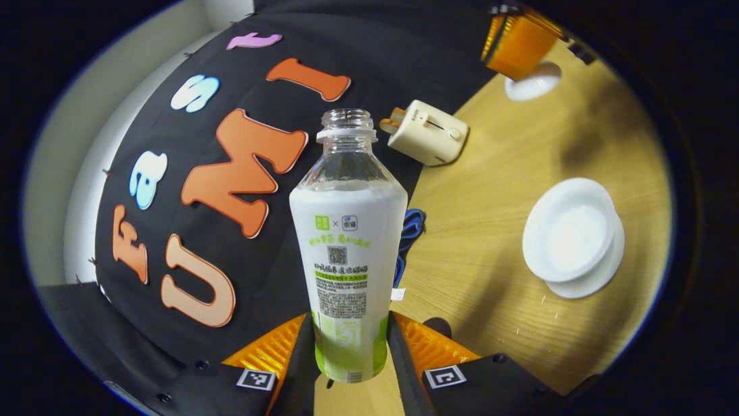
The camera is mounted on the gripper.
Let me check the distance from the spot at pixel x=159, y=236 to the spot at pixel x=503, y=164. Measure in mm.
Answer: 990
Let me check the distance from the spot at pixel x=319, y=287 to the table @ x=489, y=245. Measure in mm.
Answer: 252
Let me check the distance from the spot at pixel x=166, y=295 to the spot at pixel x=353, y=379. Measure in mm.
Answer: 807
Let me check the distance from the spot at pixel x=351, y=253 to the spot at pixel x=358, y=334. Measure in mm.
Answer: 59
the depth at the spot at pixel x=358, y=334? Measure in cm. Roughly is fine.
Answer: 10
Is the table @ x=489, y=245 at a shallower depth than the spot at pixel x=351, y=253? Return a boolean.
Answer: False
